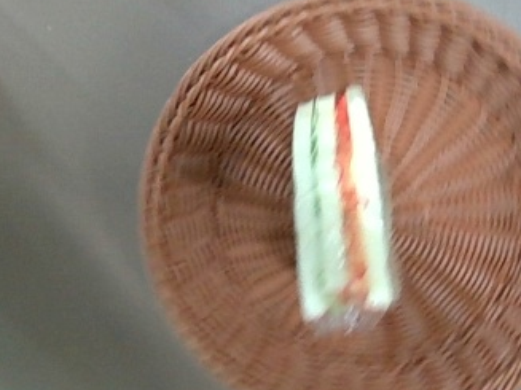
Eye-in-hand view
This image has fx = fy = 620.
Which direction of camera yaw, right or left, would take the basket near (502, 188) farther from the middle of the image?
left

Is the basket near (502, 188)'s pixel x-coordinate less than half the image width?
no

